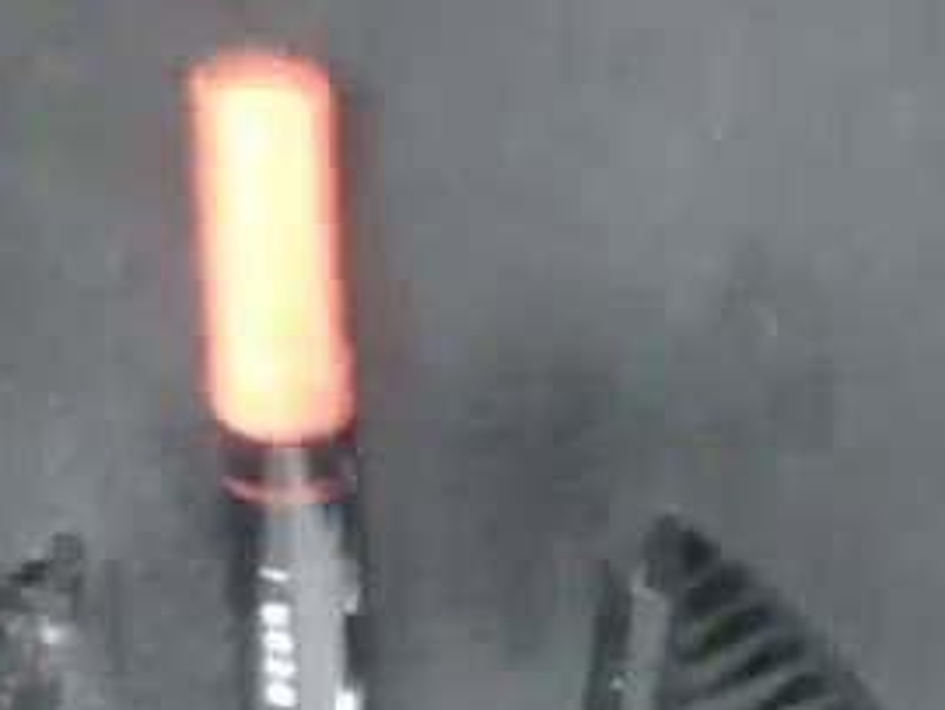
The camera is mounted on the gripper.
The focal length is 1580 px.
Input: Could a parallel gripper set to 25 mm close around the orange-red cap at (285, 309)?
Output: Yes.
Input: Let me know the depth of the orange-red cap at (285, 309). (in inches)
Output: 4.6 in.
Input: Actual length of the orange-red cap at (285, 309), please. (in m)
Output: 0.030 m.
